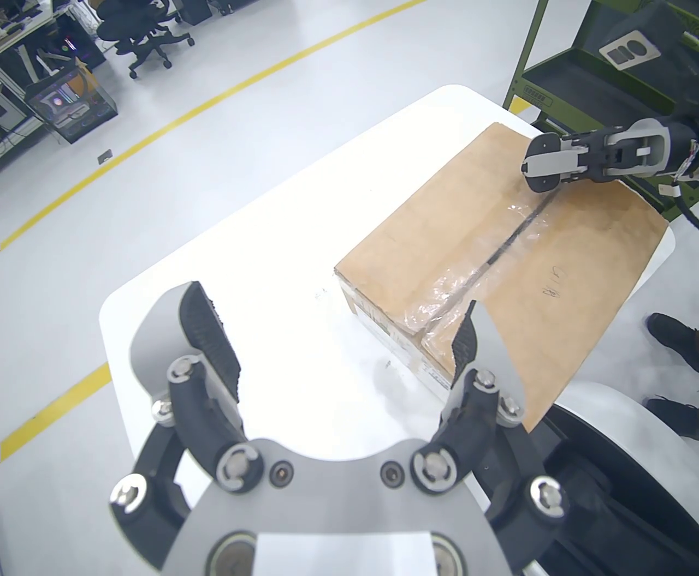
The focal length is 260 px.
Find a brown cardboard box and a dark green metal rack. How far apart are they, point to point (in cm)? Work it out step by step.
Brown cardboard box: pixel (557, 285), depth: about 25.4 cm
Dark green metal rack: pixel (579, 93), depth: about 79.4 cm
Difference in the image plane: about 89.0 cm
Depth difference = 79.4 - 25.4 = 54.0 cm
Straight-line distance = sqrt(difference in the image plane^2 + depth difference^2) = sqrt(89.0^2 + 54.0^2) = 104.1 cm
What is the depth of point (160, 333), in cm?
8.7
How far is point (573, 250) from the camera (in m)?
0.26
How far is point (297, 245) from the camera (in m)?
0.52
